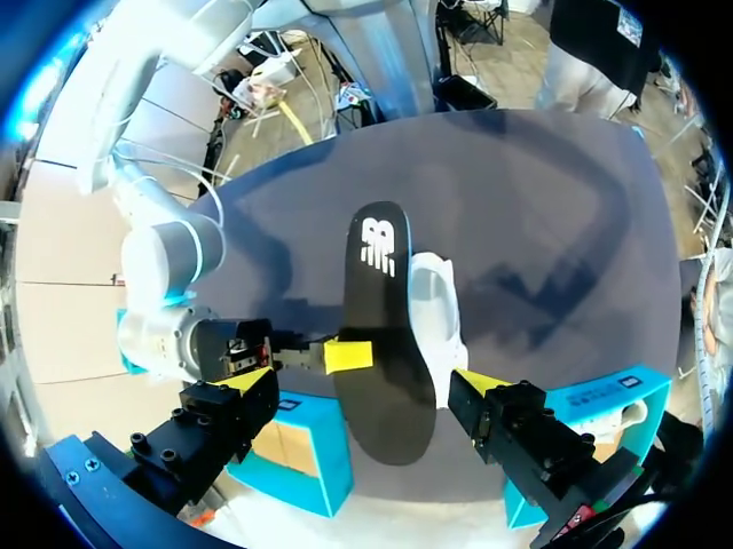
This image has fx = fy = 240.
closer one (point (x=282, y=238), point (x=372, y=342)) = point (x=372, y=342)
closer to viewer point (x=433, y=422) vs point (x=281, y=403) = point (x=433, y=422)
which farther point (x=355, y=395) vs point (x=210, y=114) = point (x=210, y=114)
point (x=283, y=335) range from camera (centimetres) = 24
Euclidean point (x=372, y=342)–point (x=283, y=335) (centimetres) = 10
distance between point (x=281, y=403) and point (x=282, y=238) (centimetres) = 40
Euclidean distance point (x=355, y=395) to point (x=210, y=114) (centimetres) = 289
